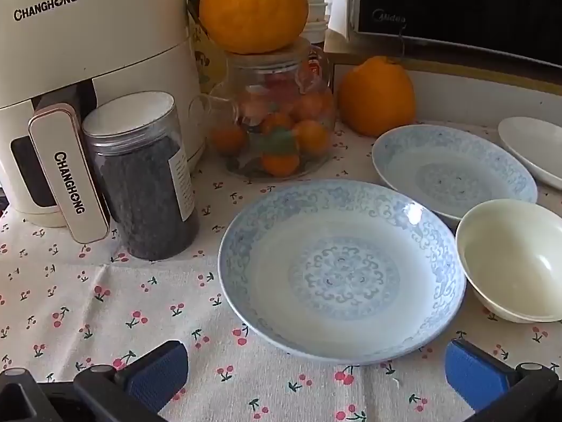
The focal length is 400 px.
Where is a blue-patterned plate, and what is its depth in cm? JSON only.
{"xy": [344, 271], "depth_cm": 30.3}
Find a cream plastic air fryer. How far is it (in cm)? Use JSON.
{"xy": [68, 8], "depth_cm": 20.8}
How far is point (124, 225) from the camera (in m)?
0.287
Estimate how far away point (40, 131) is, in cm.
21.3
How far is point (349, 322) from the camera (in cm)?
26.5
